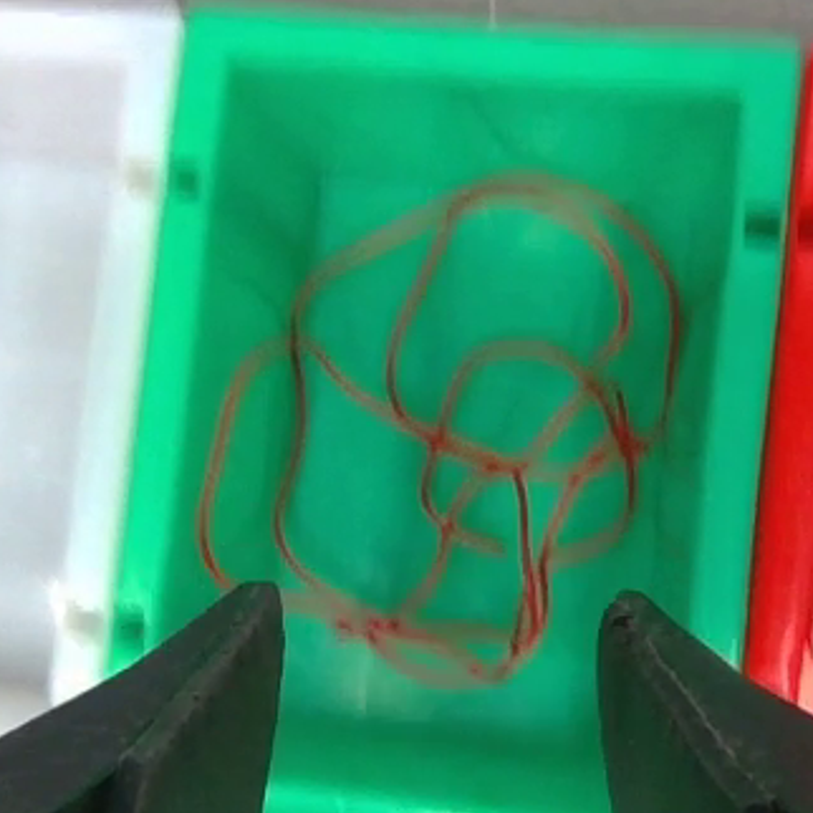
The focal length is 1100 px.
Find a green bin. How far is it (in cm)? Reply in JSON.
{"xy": [352, 114], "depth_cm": 23.6}
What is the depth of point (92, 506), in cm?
21.6
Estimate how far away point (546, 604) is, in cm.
27.9
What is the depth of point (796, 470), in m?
0.20
